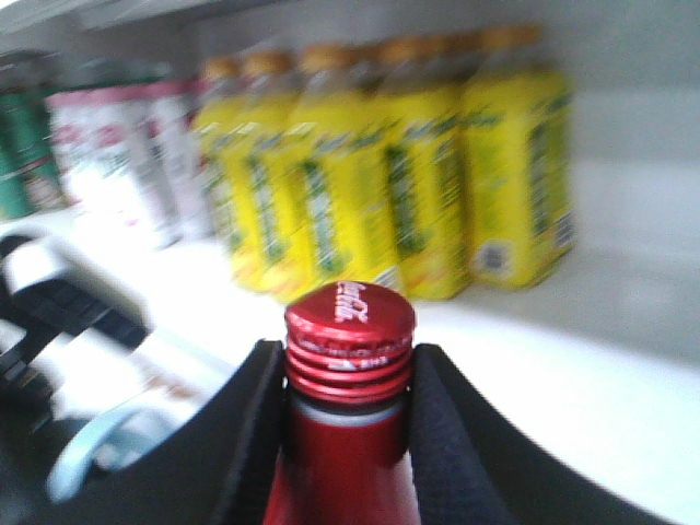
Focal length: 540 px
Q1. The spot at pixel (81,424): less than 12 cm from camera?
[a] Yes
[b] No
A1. b

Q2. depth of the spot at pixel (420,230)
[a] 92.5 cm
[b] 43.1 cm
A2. b

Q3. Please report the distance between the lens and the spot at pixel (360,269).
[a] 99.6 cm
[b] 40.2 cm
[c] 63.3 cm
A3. b

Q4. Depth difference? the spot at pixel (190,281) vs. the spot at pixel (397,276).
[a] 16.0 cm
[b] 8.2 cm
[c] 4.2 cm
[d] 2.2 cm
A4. a

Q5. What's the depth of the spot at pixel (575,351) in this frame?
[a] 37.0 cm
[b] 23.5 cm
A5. a

